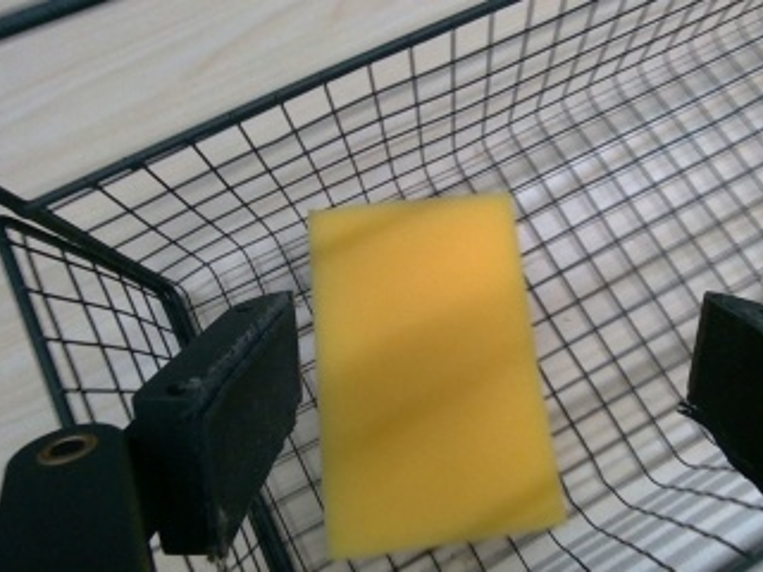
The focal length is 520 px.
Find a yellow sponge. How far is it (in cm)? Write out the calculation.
Position in the image: (427, 368)
Endpoints: (399, 201), (448, 541)
Apparent span = √((448 - 399)² + (541 - 201)²) = 344 px
Actual span ≈ 10.2 cm
Depth = focal length · actual span / apparent span = 520 · 10.2 / 344 = 15.4 cm
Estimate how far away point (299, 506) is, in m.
0.18
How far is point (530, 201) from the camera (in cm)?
21.0
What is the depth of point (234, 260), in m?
0.20
